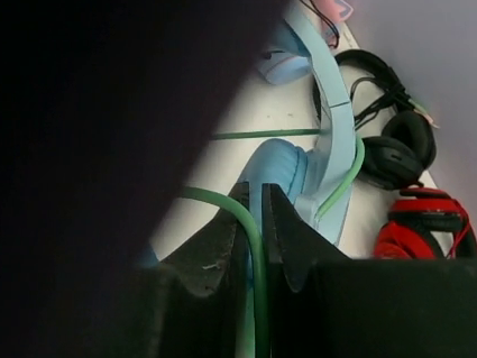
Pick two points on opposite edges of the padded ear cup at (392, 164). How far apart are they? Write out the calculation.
Real size ≈ 6.5 cm
Edges: (392, 139), (392, 189)
Apparent size = 189 − 139 = 50 px
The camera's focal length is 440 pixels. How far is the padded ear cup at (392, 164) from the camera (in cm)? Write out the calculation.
Distance from the camera = focal length × real size ÷ apparent size = 440 × 6.5 ÷ 50 = 57.2 cm
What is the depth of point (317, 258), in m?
0.08
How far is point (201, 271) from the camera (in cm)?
7.3
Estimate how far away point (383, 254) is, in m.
0.53
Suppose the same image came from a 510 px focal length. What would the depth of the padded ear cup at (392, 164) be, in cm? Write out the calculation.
Distance from the camera = focal length × real size ÷ apparent size = 510 × 6.5 ÷ 50 = 66.3 cm
